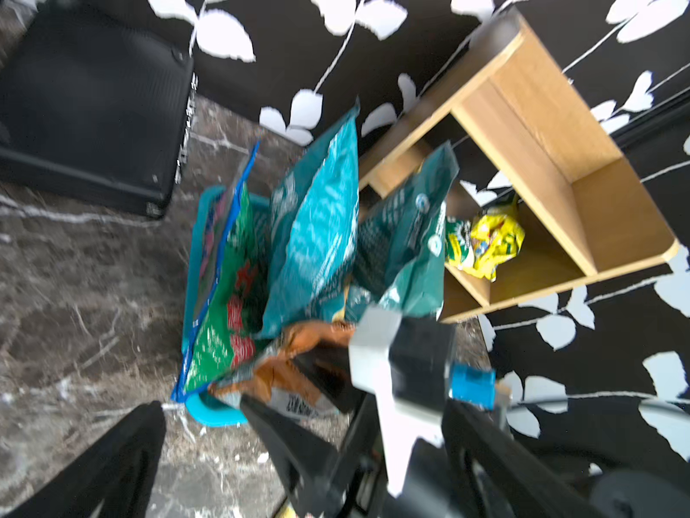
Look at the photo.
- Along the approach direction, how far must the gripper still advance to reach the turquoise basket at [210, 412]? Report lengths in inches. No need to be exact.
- Projected onto the approach axis, the distance from the fingertips to the turquoise basket at [210, 412] comes to 5in.
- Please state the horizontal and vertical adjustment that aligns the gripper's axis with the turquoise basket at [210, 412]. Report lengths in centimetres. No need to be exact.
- The in-plane displacement from the gripper axis to the turquoise basket at [210, 412] amounts to 9cm to the left and 16cm down.
